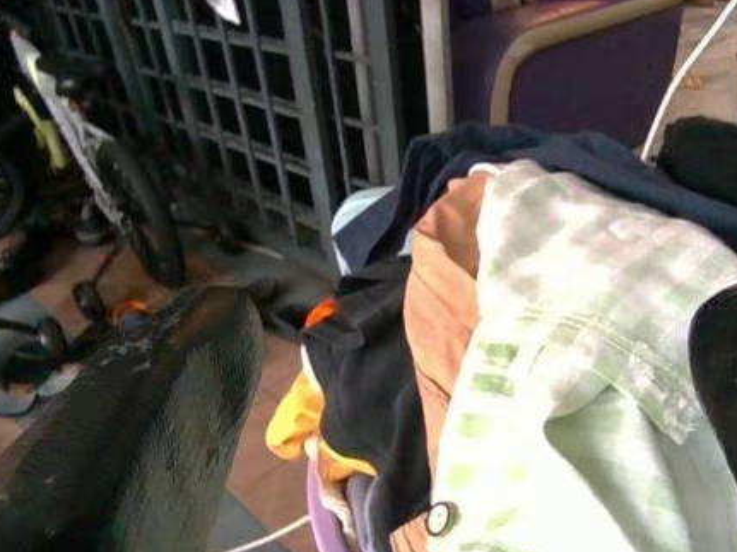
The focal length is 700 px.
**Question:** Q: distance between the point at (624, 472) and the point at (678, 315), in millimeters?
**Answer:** About 74 millimeters

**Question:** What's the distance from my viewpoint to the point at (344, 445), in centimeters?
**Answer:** About 36.5 centimeters

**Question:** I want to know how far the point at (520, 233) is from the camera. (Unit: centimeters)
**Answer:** About 34.3 centimeters

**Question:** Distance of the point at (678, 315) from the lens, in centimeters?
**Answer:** About 27.6 centimeters

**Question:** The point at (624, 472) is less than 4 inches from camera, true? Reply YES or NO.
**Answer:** NO

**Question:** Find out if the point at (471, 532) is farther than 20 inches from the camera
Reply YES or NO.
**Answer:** NO

